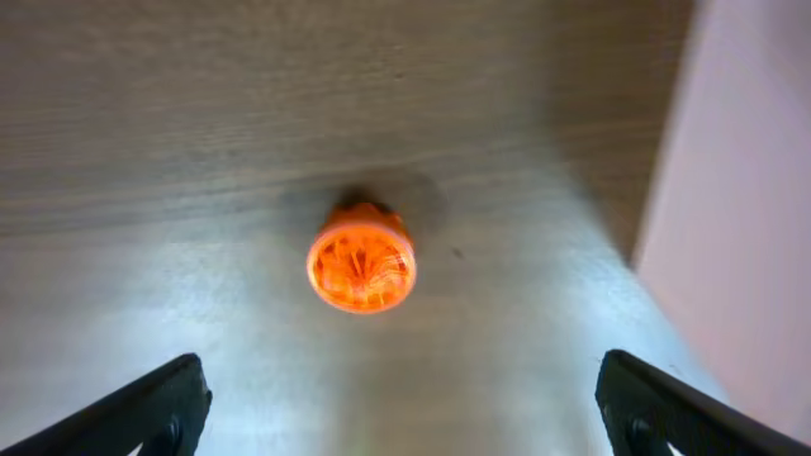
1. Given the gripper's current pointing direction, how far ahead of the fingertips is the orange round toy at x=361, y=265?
9.7 centimetres
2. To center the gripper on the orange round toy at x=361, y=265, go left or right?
left
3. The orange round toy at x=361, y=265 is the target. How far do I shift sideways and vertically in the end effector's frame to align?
left: 2.1 centimetres and down: 2.9 centimetres
